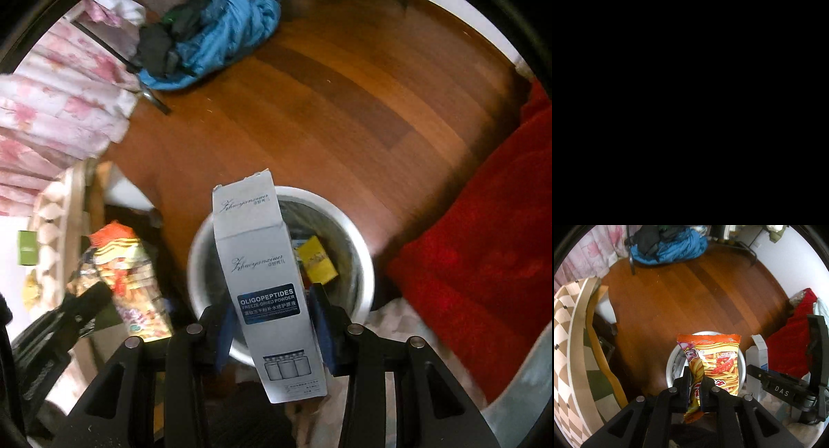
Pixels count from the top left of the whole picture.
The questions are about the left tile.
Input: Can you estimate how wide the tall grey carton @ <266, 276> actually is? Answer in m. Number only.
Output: 0.034
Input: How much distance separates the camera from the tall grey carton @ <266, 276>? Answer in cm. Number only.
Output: 9.6
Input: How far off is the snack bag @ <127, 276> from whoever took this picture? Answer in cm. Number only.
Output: 10.6
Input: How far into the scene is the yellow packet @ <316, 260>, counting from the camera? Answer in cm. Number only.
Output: 40.9
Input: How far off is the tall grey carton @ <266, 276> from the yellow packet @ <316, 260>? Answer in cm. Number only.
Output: 32.6
